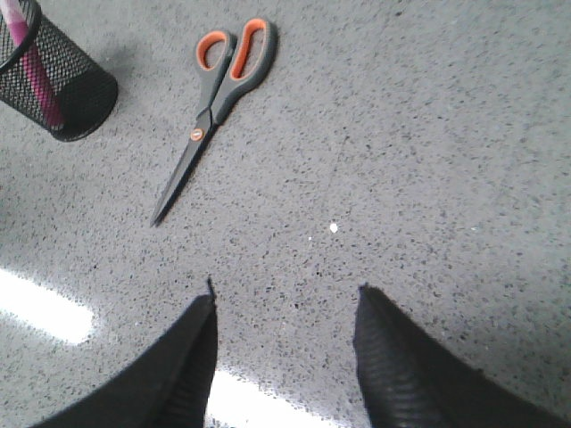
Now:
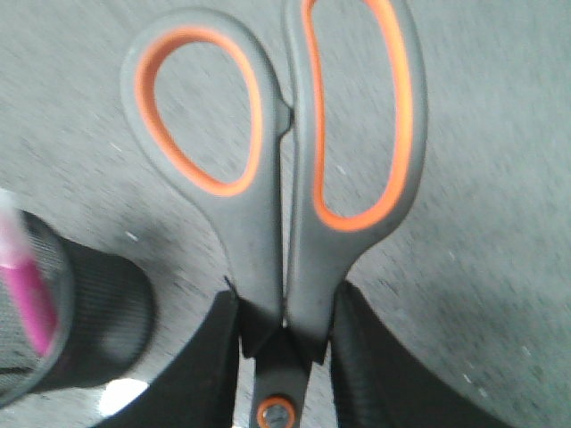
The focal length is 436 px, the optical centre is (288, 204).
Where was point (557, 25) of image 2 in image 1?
out of view
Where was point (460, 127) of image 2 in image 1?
out of view
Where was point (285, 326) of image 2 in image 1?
moved
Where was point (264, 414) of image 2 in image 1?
moved
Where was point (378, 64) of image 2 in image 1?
out of view
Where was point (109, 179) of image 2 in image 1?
[94, 30]
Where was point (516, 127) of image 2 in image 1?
out of view
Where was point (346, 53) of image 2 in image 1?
out of view
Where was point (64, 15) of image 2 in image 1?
out of view
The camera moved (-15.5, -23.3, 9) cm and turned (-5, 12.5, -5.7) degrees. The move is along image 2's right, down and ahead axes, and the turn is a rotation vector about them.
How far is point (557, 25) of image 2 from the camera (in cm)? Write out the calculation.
In image 1: out of view, so can't triangulate
Estimated depth ≈ 31.4 cm
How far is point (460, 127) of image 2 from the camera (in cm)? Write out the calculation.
In image 1: out of view, so can't triangulate
Estimated depth ≈ 29.7 cm
